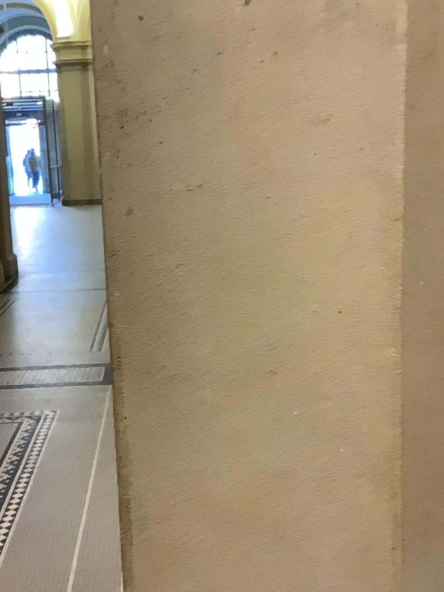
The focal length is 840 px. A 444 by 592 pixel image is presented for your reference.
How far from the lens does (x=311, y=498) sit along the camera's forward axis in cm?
160

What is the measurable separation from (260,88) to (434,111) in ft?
1.26

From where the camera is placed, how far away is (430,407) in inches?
69.3

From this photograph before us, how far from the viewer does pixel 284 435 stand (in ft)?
5.17

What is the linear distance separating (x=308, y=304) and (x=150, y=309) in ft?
0.94

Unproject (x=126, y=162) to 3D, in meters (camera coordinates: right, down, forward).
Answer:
(-0.17, -0.23, 1.47)

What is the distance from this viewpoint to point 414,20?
157 cm

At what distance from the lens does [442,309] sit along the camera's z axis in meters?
1.74

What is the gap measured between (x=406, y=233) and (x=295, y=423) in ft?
1.40

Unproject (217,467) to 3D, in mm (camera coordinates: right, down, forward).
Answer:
(-9, 320, 1579)

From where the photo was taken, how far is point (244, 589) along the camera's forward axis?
163 cm

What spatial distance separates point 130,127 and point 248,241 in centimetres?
29

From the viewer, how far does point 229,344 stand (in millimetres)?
1537

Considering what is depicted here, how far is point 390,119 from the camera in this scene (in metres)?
1.48

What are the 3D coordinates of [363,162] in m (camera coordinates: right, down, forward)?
(0.25, -0.23, 1.49)

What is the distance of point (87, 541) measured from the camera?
11.3ft
